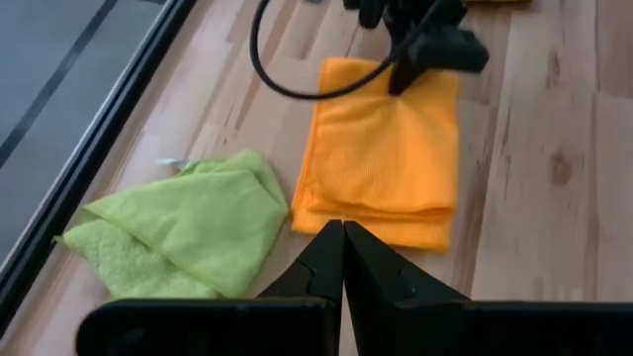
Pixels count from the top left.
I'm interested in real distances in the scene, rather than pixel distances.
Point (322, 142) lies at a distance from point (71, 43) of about 79.1 in.
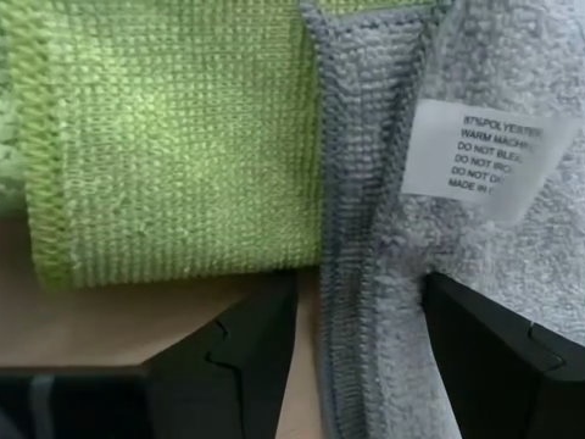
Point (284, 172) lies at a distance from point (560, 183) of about 3.3 in.
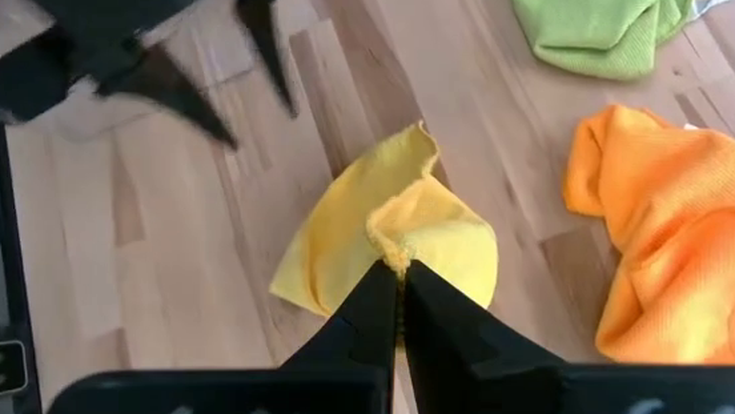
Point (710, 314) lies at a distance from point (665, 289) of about 1.3 in.
